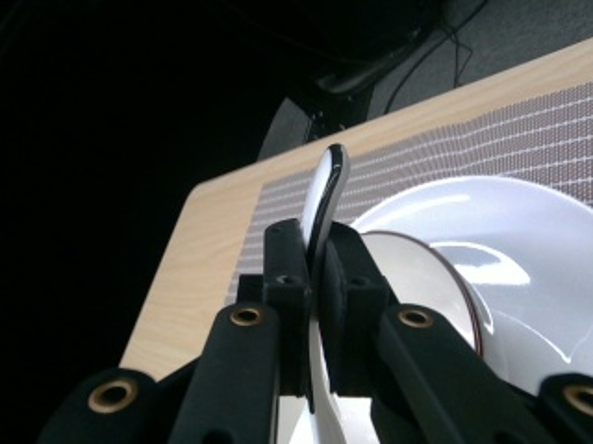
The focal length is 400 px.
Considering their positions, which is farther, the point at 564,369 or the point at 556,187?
the point at 556,187

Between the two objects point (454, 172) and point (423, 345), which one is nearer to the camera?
point (423, 345)

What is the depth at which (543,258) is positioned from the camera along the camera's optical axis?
201mm

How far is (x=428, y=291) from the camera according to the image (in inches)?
6.53

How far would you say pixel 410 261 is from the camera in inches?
6.93

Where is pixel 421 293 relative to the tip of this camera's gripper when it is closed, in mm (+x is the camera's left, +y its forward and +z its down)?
(-51, 56, 23)

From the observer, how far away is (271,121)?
147.2 centimetres

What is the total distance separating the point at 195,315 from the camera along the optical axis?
0.416 m

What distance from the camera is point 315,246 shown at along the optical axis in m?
0.095

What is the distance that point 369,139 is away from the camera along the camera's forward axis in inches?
13.58

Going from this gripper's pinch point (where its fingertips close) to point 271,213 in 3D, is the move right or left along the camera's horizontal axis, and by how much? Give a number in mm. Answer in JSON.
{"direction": "left", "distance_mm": 26}

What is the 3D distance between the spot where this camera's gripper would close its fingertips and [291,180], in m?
0.291

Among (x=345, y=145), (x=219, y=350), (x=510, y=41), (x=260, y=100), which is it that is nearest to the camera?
(x=219, y=350)

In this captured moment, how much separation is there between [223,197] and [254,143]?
0.946m

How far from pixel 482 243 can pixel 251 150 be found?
122.6cm

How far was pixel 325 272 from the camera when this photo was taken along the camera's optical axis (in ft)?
0.305

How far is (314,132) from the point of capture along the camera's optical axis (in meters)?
1.534

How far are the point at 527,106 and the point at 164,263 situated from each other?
44.4 centimetres

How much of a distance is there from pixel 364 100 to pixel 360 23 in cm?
26.7

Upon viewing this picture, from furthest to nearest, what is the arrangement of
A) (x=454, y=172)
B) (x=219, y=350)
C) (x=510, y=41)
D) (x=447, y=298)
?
(x=510, y=41)
(x=454, y=172)
(x=447, y=298)
(x=219, y=350)

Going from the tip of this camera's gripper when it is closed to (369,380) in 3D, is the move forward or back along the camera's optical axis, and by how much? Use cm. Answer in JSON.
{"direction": "back", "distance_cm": 3.7}

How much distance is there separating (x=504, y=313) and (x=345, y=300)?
0.164 m

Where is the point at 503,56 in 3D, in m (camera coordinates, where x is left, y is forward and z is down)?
(-0.574, 1.164, -0.464)

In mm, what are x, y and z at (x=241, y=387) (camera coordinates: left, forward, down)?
(7, 53, 22)

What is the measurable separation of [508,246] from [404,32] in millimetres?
1415

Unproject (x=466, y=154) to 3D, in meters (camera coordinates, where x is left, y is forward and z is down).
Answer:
(-0.108, 0.267, -0.044)

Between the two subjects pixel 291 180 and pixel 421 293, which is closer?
pixel 421 293
